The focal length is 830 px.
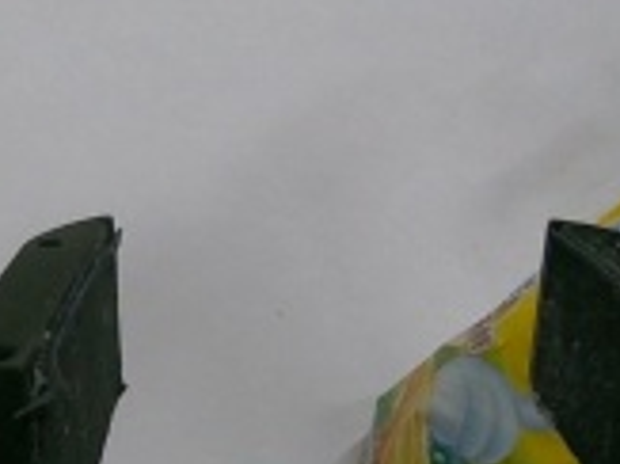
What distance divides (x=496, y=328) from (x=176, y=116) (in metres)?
0.175

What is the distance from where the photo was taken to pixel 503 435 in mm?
191

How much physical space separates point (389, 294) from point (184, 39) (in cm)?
14.3

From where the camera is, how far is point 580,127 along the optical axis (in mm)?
415

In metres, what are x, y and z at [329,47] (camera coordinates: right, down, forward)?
(0.008, -0.085, 0.388)

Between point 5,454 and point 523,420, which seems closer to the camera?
point 5,454

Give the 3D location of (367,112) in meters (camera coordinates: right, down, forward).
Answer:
(0.024, -0.052, 0.369)

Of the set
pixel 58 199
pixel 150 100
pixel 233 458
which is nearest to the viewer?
pixel 233 458

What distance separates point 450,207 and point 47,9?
18.7cm

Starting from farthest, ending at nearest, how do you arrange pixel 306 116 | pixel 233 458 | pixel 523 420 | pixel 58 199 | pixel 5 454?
pixel 306 116 > pixel 58 199 > pixel 233 458 > pixel 523 420 > pixel 5 454

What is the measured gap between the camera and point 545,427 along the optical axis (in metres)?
0.185

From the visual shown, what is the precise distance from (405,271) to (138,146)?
0.113 metres

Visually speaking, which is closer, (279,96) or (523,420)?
(523,420)

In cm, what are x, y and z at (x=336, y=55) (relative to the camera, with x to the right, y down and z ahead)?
(1.1, -8.1, 38.6)

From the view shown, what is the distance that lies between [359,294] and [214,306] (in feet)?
0.185

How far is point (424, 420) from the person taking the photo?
0.211m

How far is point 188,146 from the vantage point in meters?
0.322

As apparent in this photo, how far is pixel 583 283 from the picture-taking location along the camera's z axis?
0.098 meters

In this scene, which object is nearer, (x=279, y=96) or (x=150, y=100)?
(x=150, y=100)

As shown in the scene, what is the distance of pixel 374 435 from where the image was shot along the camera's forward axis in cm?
24.1

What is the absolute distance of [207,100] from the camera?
13.41 inches

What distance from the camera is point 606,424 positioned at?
92 mm

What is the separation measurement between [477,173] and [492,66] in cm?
7.8
